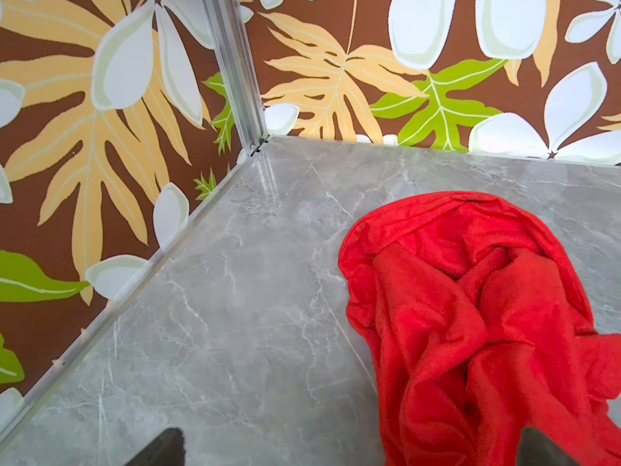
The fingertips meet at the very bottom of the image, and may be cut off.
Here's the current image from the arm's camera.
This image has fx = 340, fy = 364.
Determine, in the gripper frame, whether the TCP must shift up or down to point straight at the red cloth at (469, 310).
down
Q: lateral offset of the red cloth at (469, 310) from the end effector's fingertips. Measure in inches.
right: 3.1
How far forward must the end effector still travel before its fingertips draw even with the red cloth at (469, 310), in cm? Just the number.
11.4
